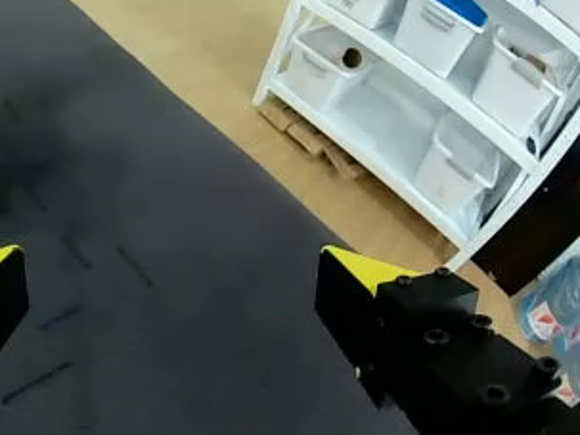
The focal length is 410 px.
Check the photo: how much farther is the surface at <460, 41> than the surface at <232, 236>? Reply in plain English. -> Relative to the surface at <232, 236>, the surface at <460, 41> is further back by 78.6 cm.
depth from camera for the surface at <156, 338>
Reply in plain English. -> In this image, the depth of the surface at <156, 338> is roughly 28.3 cm.
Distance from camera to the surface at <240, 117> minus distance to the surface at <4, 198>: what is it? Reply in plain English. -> How much farther the surface at <240, 117> is than the surface at <4, 198> from the camera: 139.3 cm.
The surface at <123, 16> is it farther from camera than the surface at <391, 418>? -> Yes.
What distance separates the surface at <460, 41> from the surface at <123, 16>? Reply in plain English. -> Taking depth into account, the surface at <460, 41> and the surface at <123, 16> are 168.6 cm apart.
